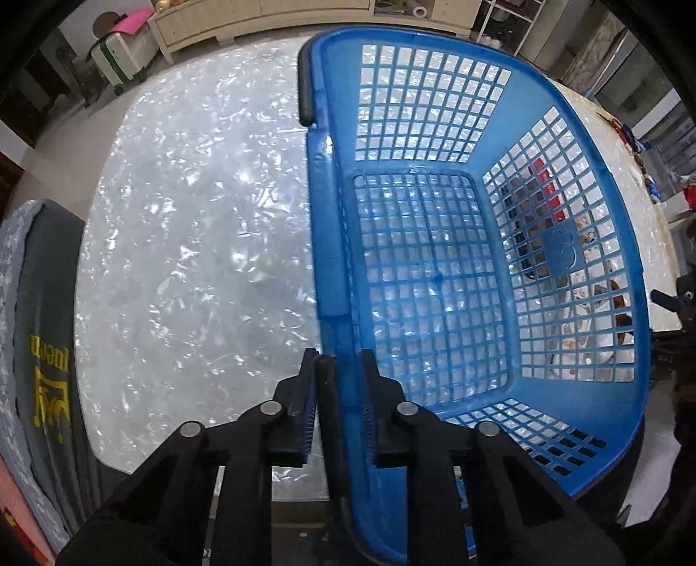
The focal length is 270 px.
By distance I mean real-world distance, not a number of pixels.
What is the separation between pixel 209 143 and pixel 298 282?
0.197m

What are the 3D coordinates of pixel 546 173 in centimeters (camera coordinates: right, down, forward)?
(16.1, -9.2, 15.1)

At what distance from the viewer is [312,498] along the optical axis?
0.180 metres

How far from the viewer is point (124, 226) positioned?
22.0cm

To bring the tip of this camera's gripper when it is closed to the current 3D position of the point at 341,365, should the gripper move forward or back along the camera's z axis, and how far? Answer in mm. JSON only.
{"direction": "back", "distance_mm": 52}

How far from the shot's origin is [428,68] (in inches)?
5.06

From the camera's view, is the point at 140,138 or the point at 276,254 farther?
the point at 140,138

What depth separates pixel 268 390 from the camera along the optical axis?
0.198m

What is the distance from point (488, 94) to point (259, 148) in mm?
220

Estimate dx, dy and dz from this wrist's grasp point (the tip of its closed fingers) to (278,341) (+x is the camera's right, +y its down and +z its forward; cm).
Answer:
(-5.1, 0.7, 7.5)

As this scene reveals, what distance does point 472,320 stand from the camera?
0.209m

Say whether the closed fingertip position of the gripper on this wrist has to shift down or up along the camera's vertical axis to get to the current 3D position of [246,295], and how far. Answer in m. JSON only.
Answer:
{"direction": "up", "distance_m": 0.029}

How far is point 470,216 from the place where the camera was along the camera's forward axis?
22.6cm

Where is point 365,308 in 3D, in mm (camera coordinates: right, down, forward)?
(17, 15, 207)

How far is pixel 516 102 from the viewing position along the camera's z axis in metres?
0.133

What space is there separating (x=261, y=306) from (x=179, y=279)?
0.087 meters

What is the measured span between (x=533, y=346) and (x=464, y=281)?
0.087 meters

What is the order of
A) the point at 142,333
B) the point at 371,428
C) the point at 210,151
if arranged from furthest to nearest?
the point at 210,151 → the point at 142,333 → the point at 371,428

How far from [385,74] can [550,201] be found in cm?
15.3

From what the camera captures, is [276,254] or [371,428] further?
[276,254]

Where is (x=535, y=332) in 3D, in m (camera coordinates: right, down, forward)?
(0.169, 0.038, 0.188)

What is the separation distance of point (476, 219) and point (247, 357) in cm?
23.9

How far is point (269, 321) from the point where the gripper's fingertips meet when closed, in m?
0.098

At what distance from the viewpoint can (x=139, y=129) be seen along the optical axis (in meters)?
0.248

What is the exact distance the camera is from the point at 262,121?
0.246 metres

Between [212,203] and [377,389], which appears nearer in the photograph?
[377,389]

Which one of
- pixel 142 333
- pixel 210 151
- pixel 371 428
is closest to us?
pixel 371 428
